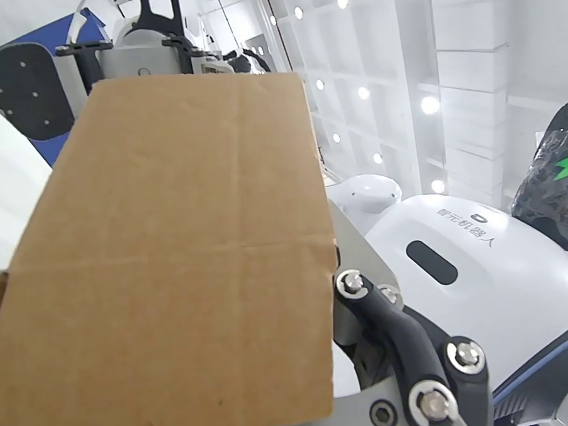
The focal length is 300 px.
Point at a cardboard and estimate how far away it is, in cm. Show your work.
Pixel: (165, 294)
Edges: (8, 269), (335, 262)
Size in the image = √((335 − 8)² + (269 − 262)²) = 327 px
Real size ≈ 7.0 cm
Distance from the camera = focal length × real size ÷ size in the image = 300 × 7.0 ÷ 327 = 6.4 cm
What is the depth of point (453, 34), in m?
5.387
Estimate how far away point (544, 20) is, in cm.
424.5
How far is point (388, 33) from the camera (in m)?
6.087
